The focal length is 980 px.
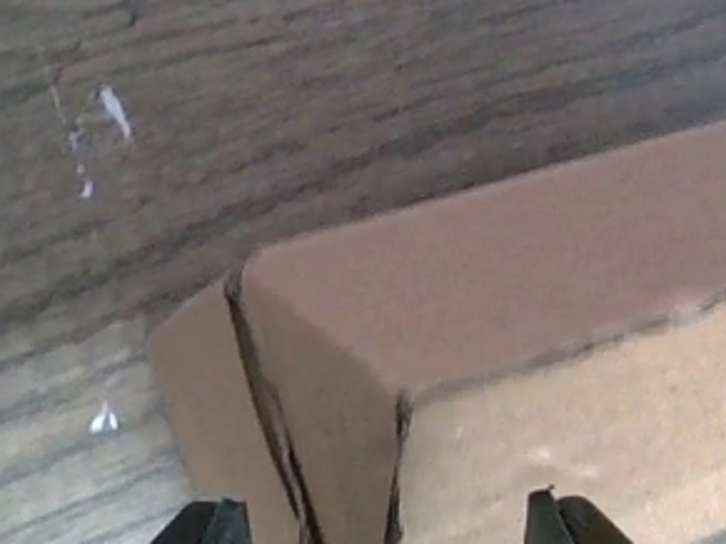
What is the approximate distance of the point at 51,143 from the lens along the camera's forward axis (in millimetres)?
201

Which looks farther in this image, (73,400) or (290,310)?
(73,400)

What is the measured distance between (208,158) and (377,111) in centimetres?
4.1

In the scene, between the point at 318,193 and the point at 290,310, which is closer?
the point at 290,310

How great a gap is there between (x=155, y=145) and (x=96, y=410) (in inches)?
2.20

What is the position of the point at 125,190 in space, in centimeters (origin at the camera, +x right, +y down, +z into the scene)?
(-5.0, -1.7, 20.5)

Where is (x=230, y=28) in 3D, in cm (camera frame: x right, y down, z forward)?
(-2.9, -5.4, 21.4)

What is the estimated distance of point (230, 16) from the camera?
0.21 metres

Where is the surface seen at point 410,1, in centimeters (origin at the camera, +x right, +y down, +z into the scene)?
(1.1, -6.4, 22.7)

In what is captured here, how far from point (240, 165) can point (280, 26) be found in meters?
0.03

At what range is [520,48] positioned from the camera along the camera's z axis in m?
0.23

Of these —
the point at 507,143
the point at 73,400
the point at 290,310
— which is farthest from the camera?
the point at 507,143

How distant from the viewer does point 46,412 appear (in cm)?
19.8

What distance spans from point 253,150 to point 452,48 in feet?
0.18

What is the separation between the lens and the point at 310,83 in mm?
218

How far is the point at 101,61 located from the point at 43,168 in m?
0.03

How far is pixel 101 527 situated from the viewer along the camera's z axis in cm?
20.0

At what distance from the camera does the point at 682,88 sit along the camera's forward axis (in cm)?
24.9

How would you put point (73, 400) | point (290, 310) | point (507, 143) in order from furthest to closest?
point (507, 143) → point (73, 400) → point (290, 310)

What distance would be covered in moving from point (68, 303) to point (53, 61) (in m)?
0.05

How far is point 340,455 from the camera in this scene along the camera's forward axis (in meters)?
0.12

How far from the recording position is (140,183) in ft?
0.68
